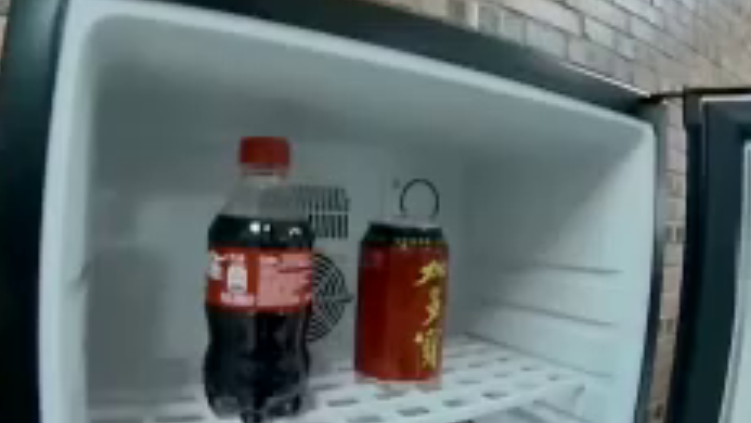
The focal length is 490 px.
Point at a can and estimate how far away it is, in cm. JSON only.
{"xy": [404, 300], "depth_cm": 32.6}
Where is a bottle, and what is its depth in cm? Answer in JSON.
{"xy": [258, 287], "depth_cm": 25.3}
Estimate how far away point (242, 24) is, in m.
0.194
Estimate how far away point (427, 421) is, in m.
0.282
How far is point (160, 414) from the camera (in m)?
0.259
